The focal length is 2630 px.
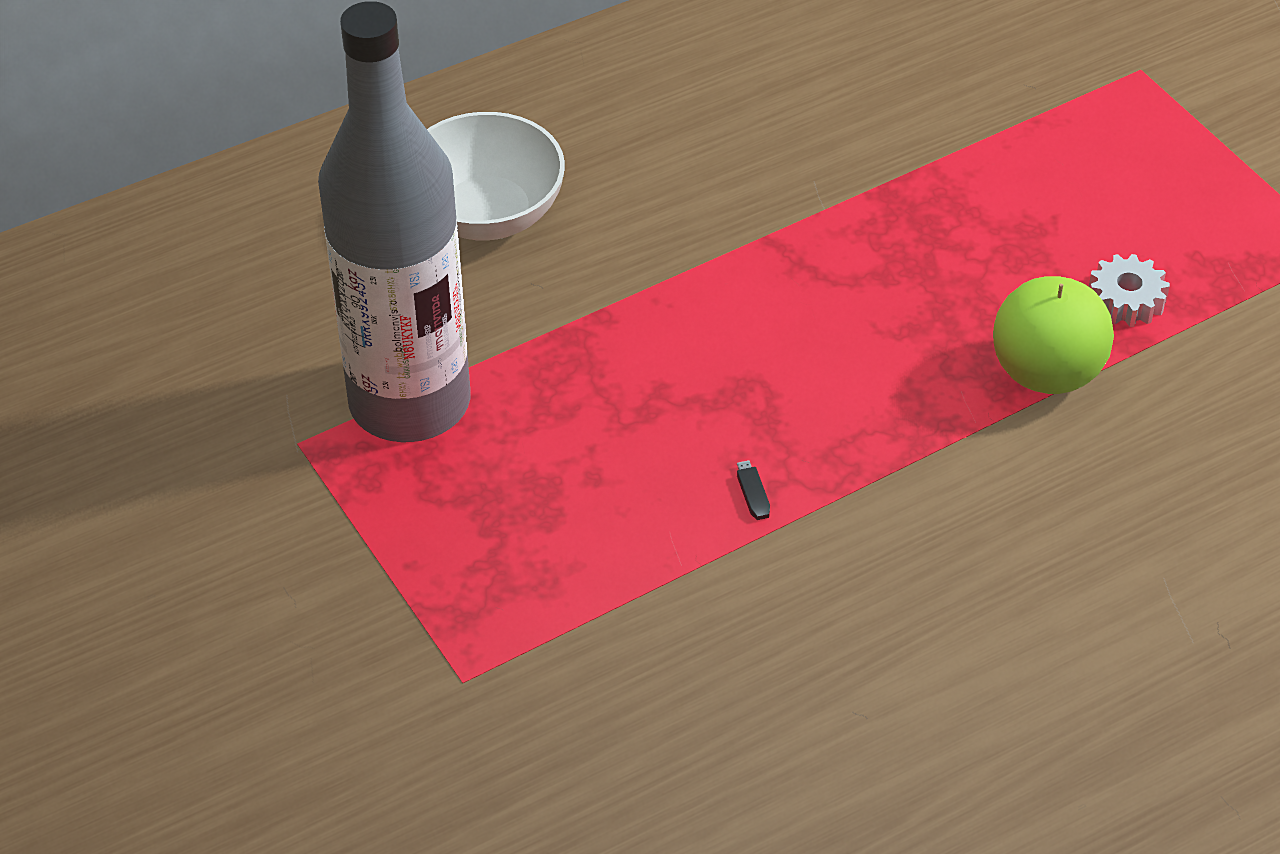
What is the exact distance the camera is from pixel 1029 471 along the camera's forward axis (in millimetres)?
1586

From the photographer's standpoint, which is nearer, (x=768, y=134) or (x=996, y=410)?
(x=996, y=410)

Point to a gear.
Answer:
[1135,280]

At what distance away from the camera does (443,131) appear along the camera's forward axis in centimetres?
173.8

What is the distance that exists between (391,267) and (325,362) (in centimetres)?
17.6

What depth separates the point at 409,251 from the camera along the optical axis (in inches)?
58.40

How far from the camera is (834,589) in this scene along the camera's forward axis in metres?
1.528

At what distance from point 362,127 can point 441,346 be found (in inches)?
6.53

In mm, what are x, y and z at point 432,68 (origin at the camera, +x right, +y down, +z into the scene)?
(-162, -280, 2052)

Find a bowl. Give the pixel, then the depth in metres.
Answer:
[499, 172], 1.752 metres

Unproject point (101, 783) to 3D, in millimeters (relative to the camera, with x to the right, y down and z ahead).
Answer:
(-295, 196, 1444)

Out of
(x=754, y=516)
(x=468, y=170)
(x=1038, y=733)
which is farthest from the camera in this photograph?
(x=468, y=170)

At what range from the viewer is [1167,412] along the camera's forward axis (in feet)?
5.304

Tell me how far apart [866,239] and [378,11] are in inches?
17.10

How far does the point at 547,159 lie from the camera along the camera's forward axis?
173.2 centimetres

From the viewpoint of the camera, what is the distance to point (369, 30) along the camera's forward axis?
4.579 ft

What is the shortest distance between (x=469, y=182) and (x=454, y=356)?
0.701 ft

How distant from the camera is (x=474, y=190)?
5.721 ft

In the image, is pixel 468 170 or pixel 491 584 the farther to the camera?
pixel 468 170
